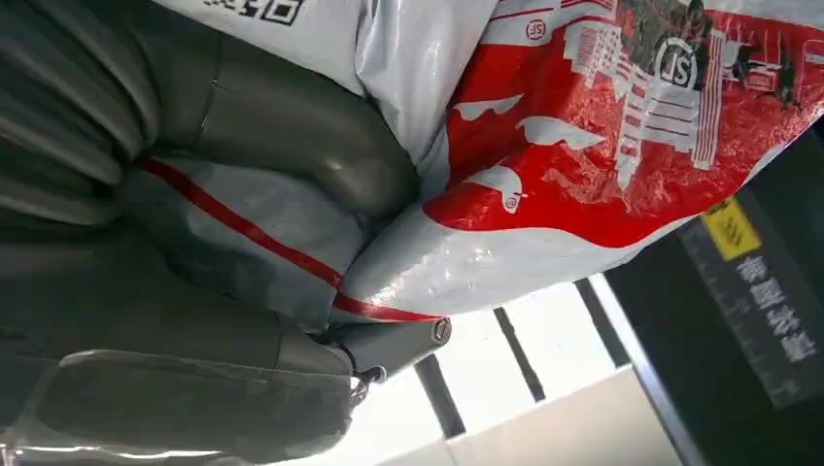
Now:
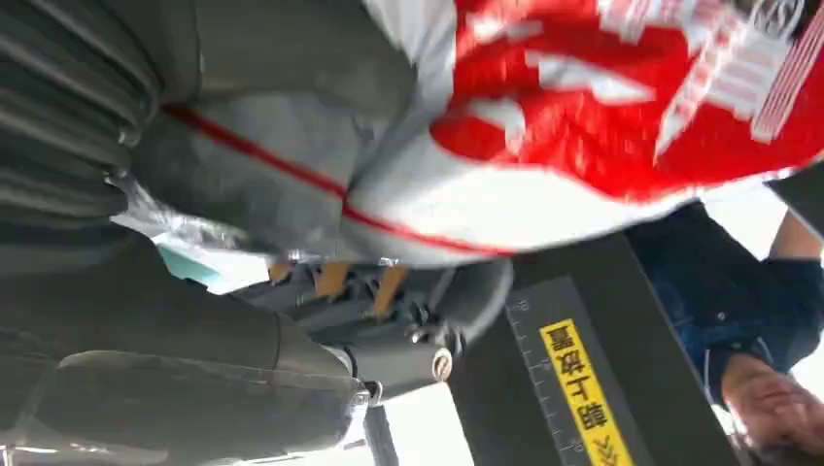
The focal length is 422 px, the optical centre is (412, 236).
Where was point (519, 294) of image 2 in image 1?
hidden
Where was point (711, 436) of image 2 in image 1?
out of view
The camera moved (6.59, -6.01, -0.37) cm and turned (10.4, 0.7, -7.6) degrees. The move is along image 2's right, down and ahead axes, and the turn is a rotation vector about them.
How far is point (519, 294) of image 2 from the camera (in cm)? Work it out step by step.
Same point in image 1: hidden, so can't triangulate
Depth ≈ 28.1 cm
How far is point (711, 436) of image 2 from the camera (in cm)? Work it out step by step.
Same point in image 1: out of view, so can't triangulate
Depth ≈ 24.0 cm
